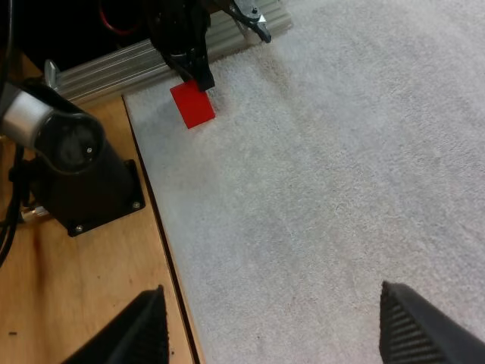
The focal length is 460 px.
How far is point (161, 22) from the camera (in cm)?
47.5
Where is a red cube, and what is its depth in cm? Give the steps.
Pixel: (193, 105)
Endpoints: (184, 83), (201, 123)
Size in the image = √((201 - 184)² + (123 - 83)²) = 43 px
Real size ≈ 5.6 cm
Depth = focal length × real size / size in the image = 460 × 5.6 / 43 = 59.9 cm
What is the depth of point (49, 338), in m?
0.456
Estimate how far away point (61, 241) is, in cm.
52.3
